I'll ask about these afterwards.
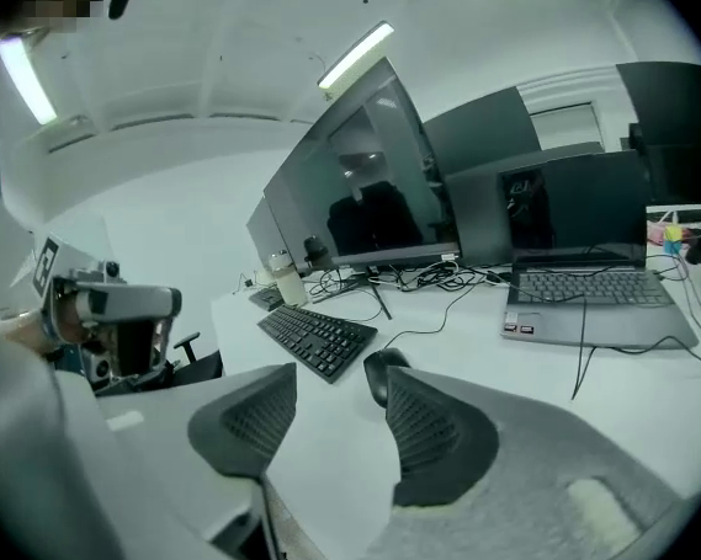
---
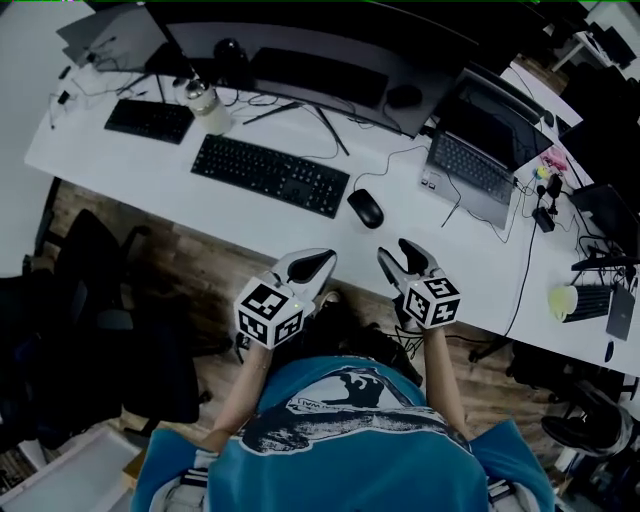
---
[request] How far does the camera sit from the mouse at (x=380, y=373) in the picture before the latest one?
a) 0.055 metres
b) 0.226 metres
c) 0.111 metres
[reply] b) 0.226 metres
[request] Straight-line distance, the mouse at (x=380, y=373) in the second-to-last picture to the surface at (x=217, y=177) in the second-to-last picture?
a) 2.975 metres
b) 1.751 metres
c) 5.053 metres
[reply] a) 2.975 metres
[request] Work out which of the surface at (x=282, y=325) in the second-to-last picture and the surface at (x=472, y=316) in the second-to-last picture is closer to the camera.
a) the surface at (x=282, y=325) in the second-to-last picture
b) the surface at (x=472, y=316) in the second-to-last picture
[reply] b) the surface at (x=472, y=316) in the second-to-last picture
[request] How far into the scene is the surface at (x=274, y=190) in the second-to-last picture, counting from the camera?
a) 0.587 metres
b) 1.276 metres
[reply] a) 0.587 metres
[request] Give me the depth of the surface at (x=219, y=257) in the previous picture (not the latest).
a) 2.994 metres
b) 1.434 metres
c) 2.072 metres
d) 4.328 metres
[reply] c) 2.072 metres
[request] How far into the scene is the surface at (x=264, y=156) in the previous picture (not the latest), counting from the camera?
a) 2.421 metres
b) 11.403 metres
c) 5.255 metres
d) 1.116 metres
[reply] a) 2.421 metres
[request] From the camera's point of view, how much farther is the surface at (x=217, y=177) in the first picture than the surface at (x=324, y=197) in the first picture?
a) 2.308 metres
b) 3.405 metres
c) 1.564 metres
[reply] c) 1.564 metres
